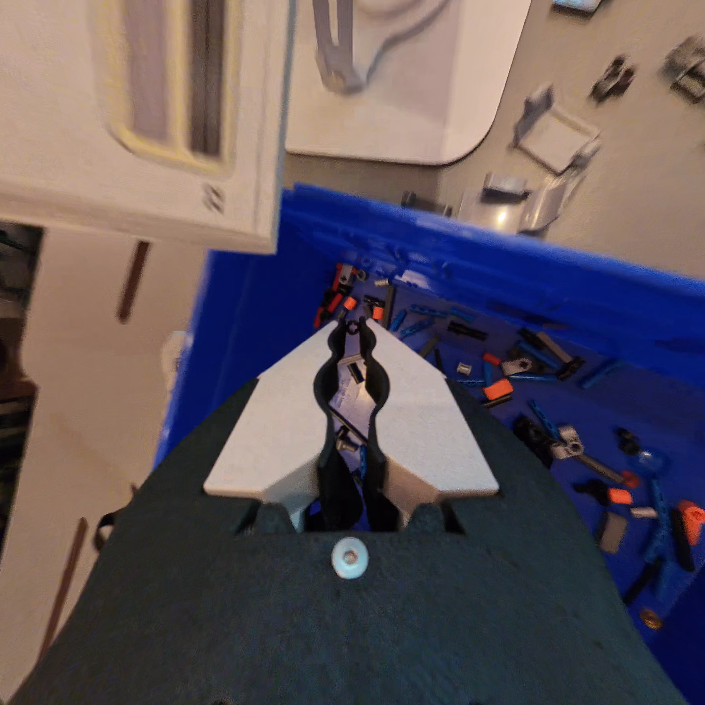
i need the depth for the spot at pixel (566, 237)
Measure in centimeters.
Around 17.2 cm
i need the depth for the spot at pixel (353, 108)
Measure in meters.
Around 0.209 m
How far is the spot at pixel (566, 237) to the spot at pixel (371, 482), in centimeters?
Around 18.3 cm
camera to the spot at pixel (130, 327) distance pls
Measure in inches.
Around 12.4 in
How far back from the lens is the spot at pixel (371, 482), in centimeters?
Around 7.6 cm
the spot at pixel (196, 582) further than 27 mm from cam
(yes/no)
Yes
